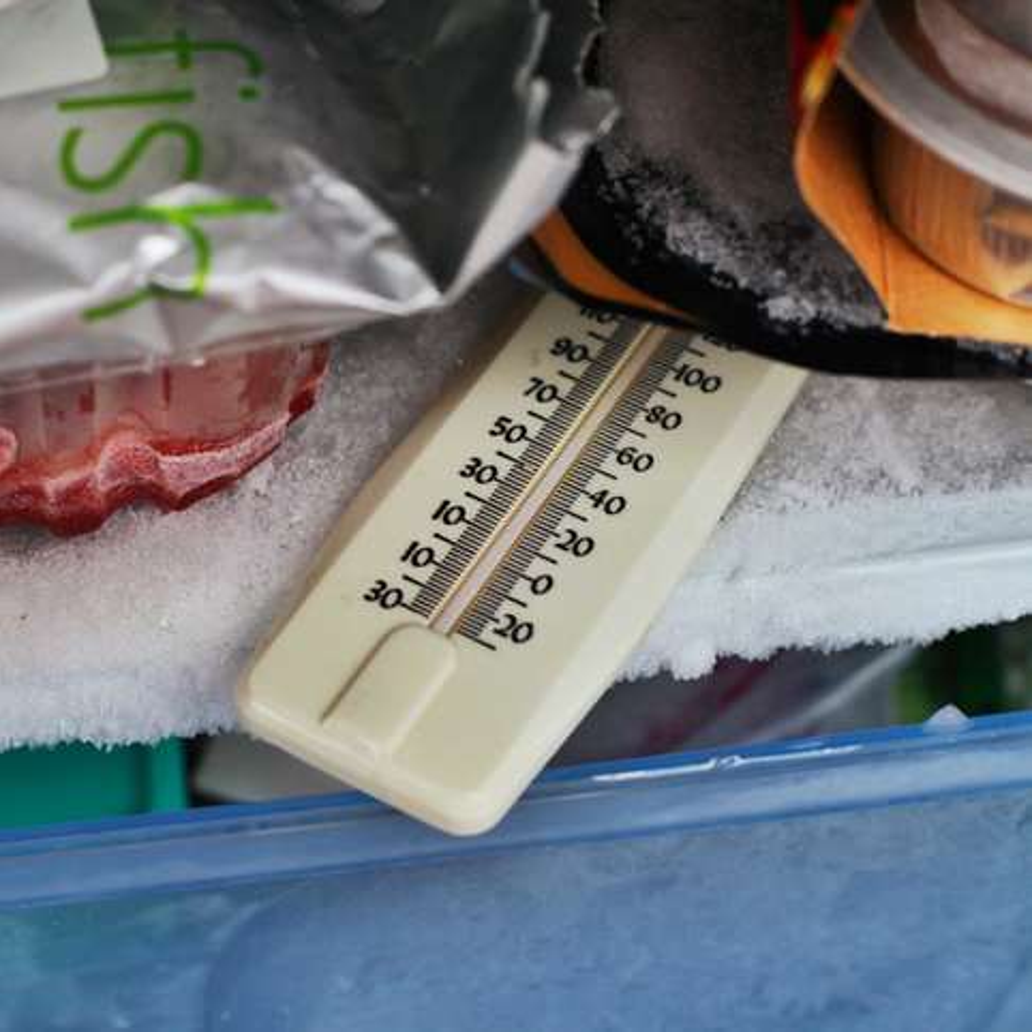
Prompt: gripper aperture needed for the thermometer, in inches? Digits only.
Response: 2.1

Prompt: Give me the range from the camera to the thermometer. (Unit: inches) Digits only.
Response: 13.7

